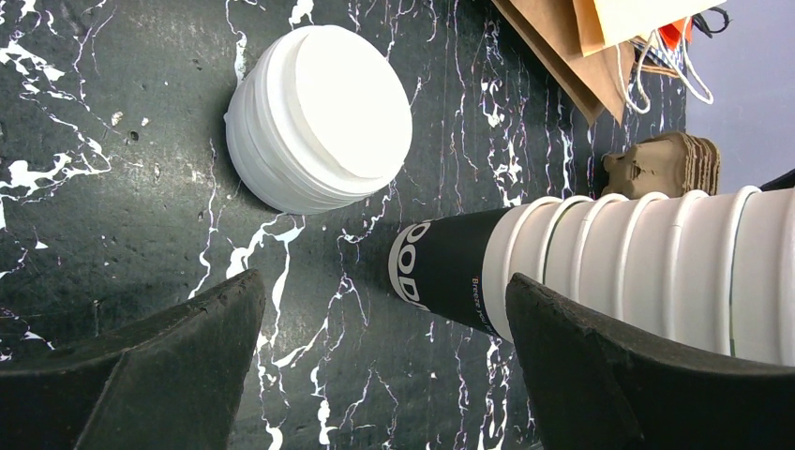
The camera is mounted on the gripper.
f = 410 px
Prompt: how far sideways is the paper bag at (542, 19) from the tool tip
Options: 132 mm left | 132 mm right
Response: 132 mm right

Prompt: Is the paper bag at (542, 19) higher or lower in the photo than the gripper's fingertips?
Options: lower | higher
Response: higher

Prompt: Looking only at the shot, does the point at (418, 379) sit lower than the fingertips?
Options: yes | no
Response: yes

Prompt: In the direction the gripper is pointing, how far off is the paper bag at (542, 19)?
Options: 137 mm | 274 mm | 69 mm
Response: 274 mm

